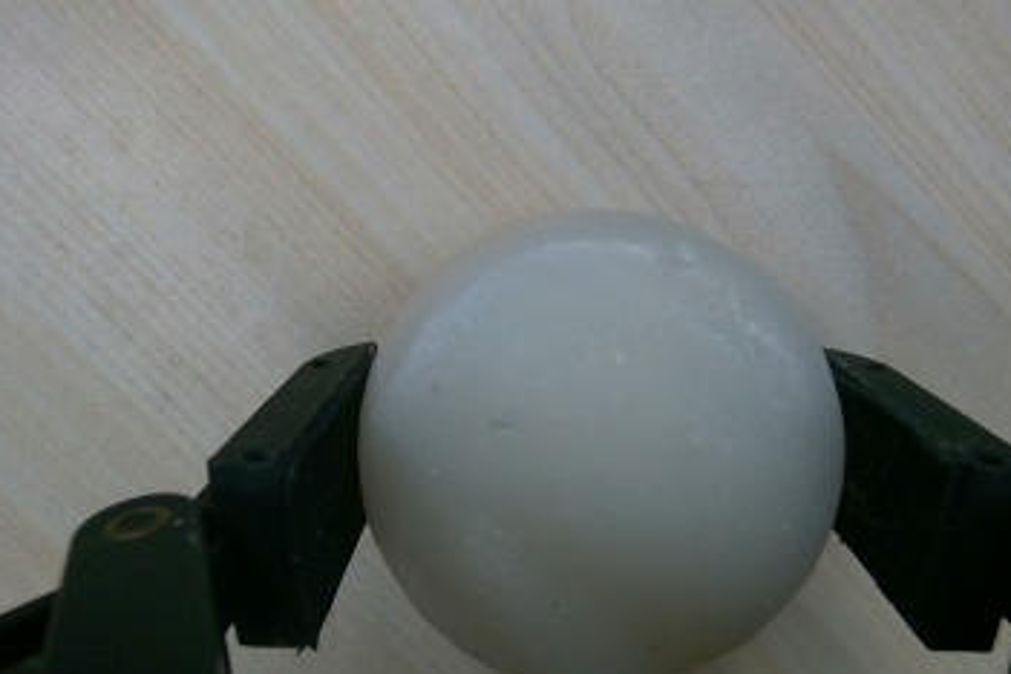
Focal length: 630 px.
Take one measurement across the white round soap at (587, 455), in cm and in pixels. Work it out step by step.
Actual span ~ 6.1 cm
Endpoints: (388, 555), (813, 342)
Apparent span = sqrt((813 - 388)**2 + (555 - 342)**2) = 475 px
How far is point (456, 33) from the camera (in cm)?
10.8
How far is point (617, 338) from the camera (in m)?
0.07
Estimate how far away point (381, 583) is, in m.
0.12
